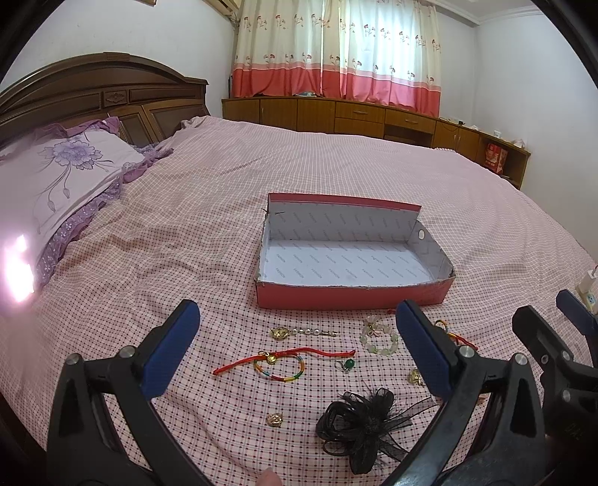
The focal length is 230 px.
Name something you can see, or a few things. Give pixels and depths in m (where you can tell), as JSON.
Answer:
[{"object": "small green stone charm", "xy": [348, 365], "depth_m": 0.208}, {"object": "black mesh flower", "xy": [359, 421]}, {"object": "rainbow bracelet", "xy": [279, 368]}, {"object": "pale green bead bracelet", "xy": [379, 338]}, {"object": "bed", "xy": [336, 168], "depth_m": 0.736}, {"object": "open red box", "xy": [355, 297], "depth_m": 0.260}]

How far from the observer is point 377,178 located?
675 mm

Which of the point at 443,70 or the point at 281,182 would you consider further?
the point at 443,70

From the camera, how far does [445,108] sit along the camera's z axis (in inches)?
79.57

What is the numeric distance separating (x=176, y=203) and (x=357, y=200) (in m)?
0.400

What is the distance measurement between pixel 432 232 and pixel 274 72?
2.382m

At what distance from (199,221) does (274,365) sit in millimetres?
293

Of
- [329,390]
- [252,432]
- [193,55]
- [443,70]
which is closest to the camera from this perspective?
[252,432]

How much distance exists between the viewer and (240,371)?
0.196 metres

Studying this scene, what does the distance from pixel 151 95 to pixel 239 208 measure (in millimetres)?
1119

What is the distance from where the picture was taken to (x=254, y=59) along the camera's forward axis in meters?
1.874

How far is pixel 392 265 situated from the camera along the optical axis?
0.355m

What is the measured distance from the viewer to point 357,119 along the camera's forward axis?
6.597 feet

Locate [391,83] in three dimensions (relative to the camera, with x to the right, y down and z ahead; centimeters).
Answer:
(109.6, -179.2, 203.0)

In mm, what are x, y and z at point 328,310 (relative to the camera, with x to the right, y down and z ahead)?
(41, 90, 277)

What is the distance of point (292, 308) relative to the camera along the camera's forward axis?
0.896ft

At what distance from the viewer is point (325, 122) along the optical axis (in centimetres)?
205.3

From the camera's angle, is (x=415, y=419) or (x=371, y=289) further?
(x=371, y=289)
